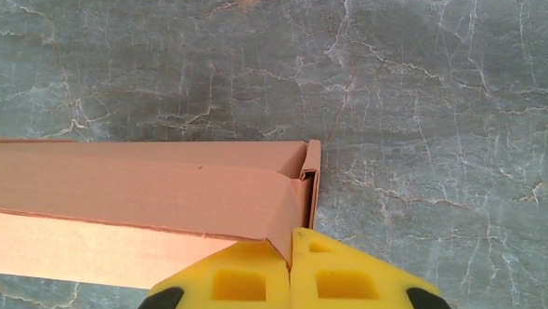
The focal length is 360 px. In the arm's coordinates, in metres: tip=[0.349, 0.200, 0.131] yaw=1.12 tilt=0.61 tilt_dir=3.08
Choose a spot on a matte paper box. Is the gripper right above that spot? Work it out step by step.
Matte paper box: at (101, 213)
Going straight down, the gripper lands at: (348, 193)
Gap right in the picture ~ -0.046 m
Gap up in the picture ~ 0.009 m (measured parallel to the ground, though from here the point appears below the landing spot)
Picture right, in the arm's axes = (cos(yaw), sin(yaw)) = (cos(1.12), sin(1.12)) = (0.436, 0.900)
Picture up, in the arm's axes = (-sin(yaw), cos(yaw)) = (-0.900, 0.436)
Move = gap right * picture right + gap up * picture up = -0.046 * (0.436, 0.900) + 0.009 * (-0.900, 0.436) = (-0.028, -0.037) m
Target = tip + move = (0.349, 0.200) + (-0.028, -0.037) = (0.321, 0.163) m
Length of the move = sqrt((-0.028)**2 + (-0.037)**2) = 0.046 m
Lined up (within 0.02 m)? 0.046 >= 0.02, so no
